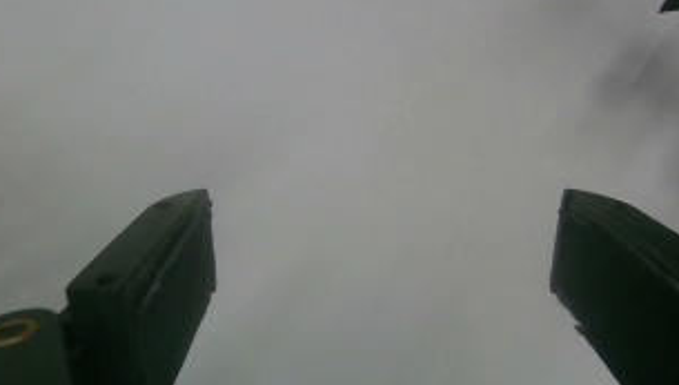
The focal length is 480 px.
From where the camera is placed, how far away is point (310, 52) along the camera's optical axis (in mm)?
251

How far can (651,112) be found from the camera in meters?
0.339

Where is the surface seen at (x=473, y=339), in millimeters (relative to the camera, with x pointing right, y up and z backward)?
(62, -68, -224)

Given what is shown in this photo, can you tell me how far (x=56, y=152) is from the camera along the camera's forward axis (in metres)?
0.188

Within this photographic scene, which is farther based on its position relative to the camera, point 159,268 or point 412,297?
point 412,297

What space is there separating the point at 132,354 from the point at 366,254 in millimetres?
160

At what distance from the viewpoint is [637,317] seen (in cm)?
7.5

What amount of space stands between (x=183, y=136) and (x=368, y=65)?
108 mm

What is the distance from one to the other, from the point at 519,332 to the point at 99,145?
0.208 m

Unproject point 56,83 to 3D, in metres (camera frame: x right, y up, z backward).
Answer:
(-0.117, 0.045, -0.198)

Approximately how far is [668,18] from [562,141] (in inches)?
7.82

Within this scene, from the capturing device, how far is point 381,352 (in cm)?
20.6

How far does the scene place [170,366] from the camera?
0.075 metres

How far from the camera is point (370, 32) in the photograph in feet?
0.891

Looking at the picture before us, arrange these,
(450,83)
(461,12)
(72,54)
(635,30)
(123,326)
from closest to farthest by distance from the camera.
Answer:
(123,326)
(72,54)
(450,83)
(461,12)
(635,30)

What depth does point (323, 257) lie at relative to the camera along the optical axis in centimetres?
21.2

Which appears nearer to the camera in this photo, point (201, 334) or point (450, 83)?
point (201, 334)

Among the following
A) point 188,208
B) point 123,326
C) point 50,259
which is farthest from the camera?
point 50,259

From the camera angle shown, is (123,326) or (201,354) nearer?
(123,326)

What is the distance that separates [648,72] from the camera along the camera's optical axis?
0.356 metres

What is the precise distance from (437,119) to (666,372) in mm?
207

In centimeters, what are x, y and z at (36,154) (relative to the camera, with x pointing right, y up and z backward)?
(-11.7, 1.5, -18.5)

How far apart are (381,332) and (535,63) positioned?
0.209 metres
